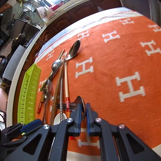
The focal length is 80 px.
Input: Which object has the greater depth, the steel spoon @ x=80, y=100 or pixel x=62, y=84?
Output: Pixel x=62, y=84 is farther.
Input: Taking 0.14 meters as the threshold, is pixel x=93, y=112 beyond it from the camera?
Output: No
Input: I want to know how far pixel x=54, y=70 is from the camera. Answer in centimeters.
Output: Pixel x=54, y=70 sits about 22.9 centimeters away.
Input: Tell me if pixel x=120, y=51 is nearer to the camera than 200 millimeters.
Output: Yes
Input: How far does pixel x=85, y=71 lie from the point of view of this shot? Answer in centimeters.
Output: 17.0 centimeters, roughly.
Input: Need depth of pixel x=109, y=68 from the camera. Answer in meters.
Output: Estimated at 0.141 meters.
